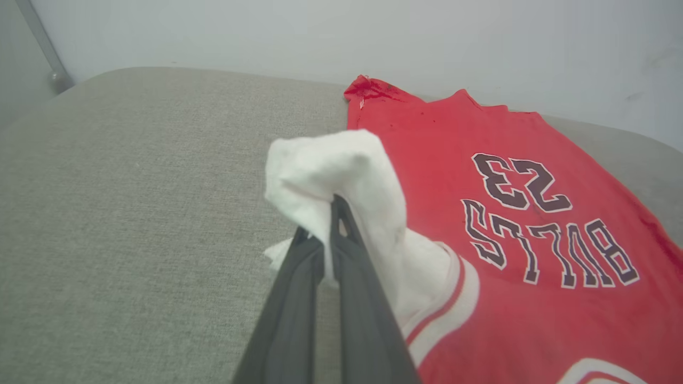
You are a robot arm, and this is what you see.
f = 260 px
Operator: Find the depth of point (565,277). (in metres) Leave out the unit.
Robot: 0.200
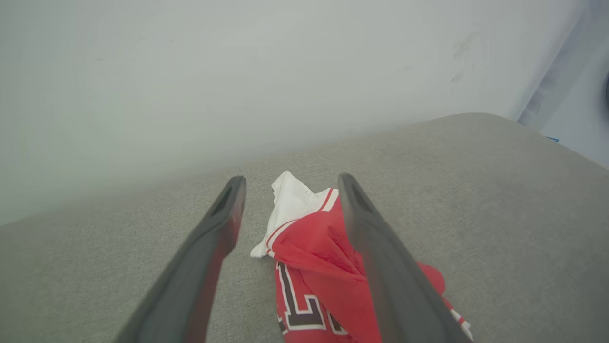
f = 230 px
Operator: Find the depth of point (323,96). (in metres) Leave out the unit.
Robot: 0.554
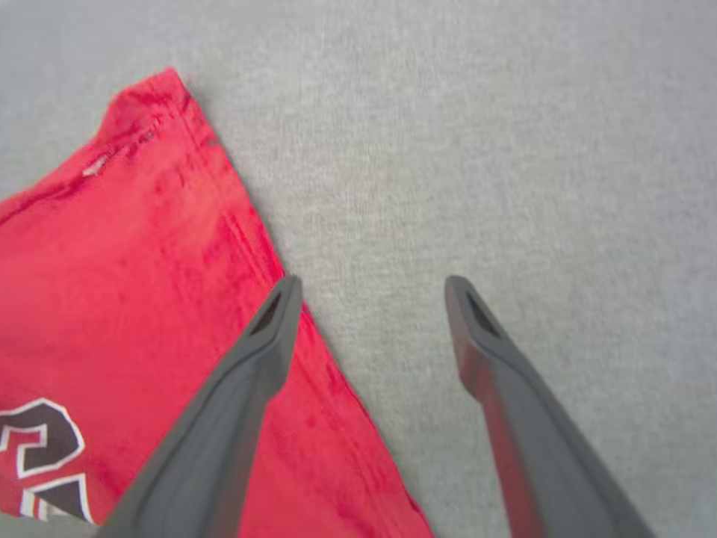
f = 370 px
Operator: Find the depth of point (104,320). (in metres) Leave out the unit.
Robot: 0.179
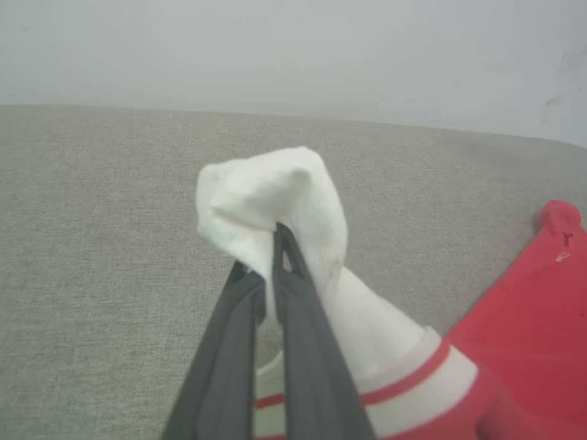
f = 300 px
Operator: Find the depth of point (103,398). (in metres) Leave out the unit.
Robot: 0.144
